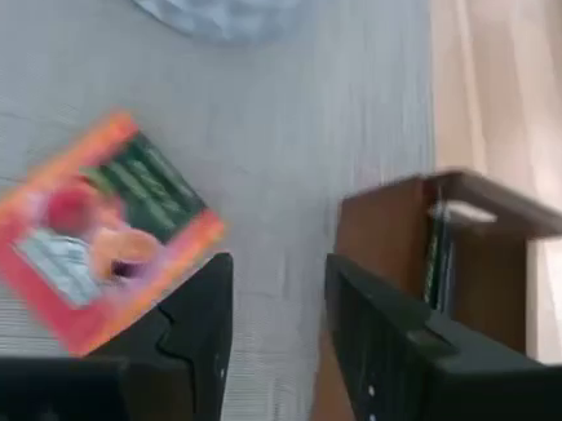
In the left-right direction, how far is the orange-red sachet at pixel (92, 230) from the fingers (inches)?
2.6 inches to the left
